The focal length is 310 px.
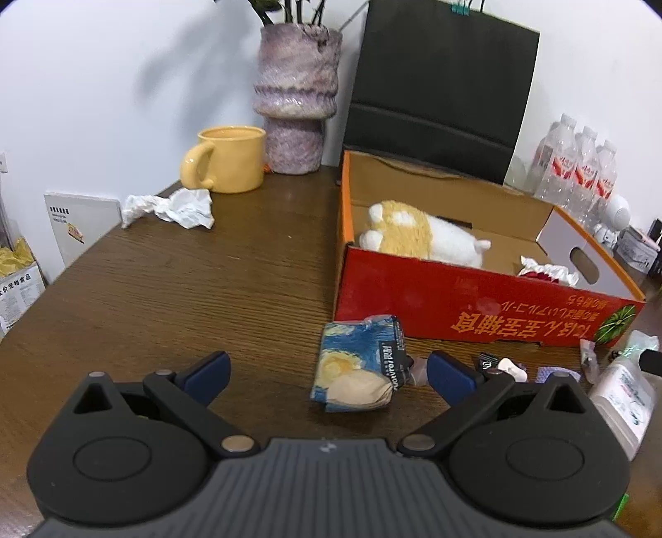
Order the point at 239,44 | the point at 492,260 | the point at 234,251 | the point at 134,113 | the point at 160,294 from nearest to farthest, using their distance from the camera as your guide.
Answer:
the point at 160,294 < the point at 234,251 < the point at 492,260 < the point at 239,44 < the point at 134,113

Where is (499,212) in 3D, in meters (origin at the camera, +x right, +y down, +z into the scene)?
(0.243, -0.093, 0.388)

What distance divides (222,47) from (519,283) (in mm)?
614

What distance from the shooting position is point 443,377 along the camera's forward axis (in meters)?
0.12

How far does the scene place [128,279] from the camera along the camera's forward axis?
0.765 feet

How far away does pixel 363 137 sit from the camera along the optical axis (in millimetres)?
415

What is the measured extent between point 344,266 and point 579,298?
19.4cm

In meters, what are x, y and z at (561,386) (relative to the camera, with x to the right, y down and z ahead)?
(0.072, 0.034, 0.072)

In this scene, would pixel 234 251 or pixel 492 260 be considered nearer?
pixel 234 251

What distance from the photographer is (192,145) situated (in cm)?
57.0

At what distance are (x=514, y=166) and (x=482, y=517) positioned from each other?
0.60m

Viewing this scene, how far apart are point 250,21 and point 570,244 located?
0.65 metres

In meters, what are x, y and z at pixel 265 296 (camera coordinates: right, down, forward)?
(-0.051, 0.015, 0.242)

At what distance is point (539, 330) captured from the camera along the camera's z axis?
215mm

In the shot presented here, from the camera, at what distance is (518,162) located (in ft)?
1.59

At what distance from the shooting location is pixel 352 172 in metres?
0.37

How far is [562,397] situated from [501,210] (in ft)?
1.26

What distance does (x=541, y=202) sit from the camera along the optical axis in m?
0.37

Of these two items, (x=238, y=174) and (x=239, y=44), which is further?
(x=239, y=44)

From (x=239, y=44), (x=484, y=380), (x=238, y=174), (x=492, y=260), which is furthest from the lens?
(x=239, y=44)

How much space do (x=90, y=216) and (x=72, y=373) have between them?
817mm

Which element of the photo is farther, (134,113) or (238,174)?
(134,113)

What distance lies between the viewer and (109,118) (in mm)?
539
